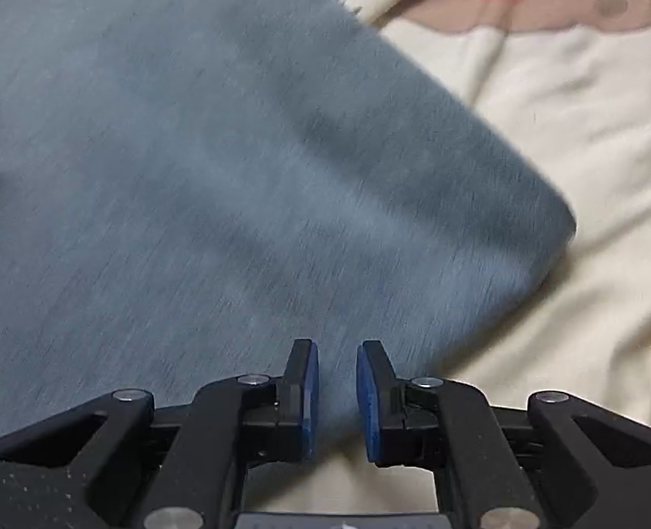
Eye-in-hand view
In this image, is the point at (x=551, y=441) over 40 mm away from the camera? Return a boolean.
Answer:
True
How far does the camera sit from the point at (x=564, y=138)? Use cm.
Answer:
About 23.0 cm
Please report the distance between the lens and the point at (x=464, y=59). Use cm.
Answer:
About 25.8 cm
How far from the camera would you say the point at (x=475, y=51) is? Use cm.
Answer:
About 26.1 cm
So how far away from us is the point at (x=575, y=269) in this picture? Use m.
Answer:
About 0.197 m
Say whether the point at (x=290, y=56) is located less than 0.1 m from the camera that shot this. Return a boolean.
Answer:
False
